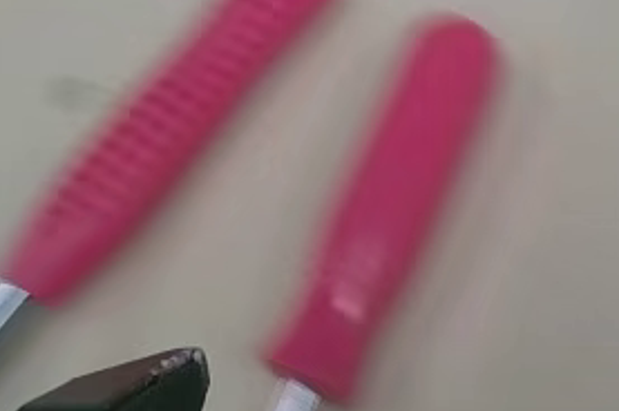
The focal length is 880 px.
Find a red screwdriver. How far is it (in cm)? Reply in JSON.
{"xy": [439, 99], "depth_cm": 17.6}
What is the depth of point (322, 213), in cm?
18.0
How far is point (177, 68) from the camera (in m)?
0.192
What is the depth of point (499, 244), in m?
0.171
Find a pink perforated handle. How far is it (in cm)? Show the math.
Position in the image: (378, 231)
Endpoints: (347, 185), (432, 225)
Span in the image = sqrt((432 - 347)^2 + (225 - 185)^2) = 94 px
Physical span: about 1.8 cm
Depth = focal length * physical span / span in the image = 880 * 1.8 / 94 = 16.9 cm
